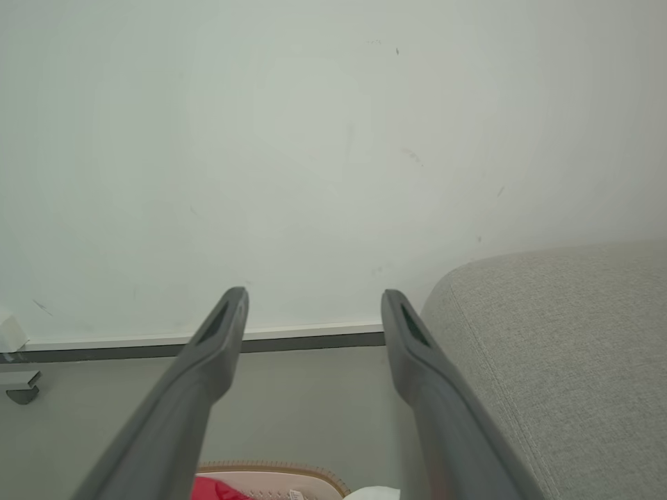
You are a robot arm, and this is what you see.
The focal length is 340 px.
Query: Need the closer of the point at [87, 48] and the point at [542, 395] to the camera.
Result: The point at [542, 395].
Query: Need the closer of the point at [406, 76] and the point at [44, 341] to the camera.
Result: The point at [406, 76].
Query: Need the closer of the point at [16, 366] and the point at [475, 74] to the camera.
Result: The point at [475, 74].
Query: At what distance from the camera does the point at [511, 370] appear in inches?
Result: 11.4 in.
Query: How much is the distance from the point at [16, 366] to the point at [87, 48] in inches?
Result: 33.9 in.
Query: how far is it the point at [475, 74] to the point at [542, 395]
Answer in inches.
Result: 20.1 in.
